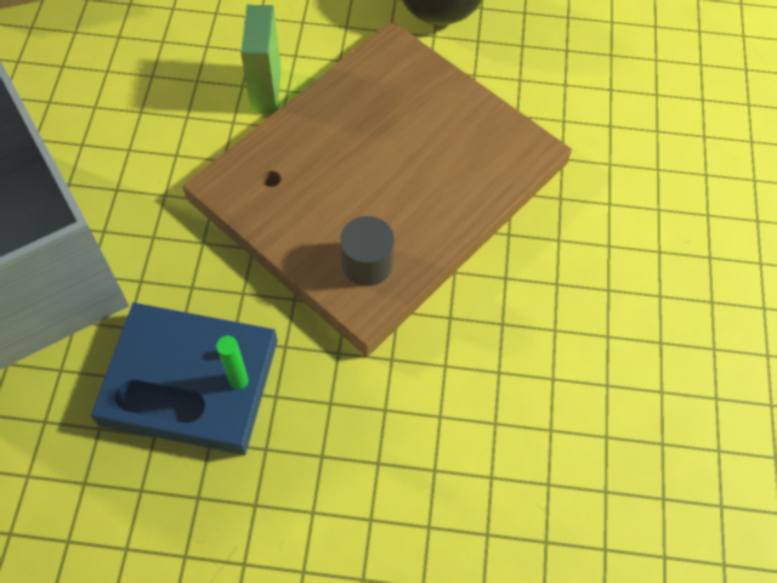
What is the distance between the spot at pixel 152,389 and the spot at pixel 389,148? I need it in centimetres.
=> 18
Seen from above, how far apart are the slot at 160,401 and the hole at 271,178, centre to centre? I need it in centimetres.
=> 14
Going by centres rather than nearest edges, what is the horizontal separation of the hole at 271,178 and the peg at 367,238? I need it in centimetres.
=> 7
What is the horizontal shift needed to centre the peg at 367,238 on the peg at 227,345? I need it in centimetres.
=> 9
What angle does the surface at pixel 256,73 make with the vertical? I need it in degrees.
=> 0
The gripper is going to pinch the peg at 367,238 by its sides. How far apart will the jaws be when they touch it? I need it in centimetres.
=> 3
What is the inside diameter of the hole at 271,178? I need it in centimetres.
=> 1
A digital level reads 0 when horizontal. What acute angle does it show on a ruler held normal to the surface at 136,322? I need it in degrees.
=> 90
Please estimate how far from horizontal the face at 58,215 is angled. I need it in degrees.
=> 0
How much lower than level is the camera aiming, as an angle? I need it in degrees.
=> 62
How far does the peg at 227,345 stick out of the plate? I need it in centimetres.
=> 4
